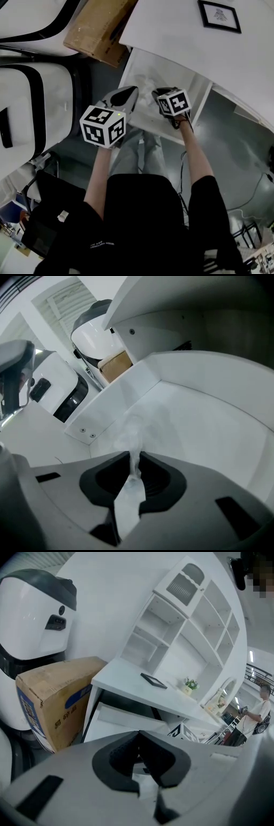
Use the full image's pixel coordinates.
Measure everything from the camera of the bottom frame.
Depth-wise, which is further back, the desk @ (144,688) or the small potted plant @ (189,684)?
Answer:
The small potted plant.
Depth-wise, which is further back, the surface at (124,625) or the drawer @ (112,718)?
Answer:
The surface at (124,625).
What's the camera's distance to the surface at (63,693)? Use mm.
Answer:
Around 214 millimetres.
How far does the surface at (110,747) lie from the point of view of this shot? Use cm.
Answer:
Around 6.1 centimetres.
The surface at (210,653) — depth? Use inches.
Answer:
Around 23.4 inches.
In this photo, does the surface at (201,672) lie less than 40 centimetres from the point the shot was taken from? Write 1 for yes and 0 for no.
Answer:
0
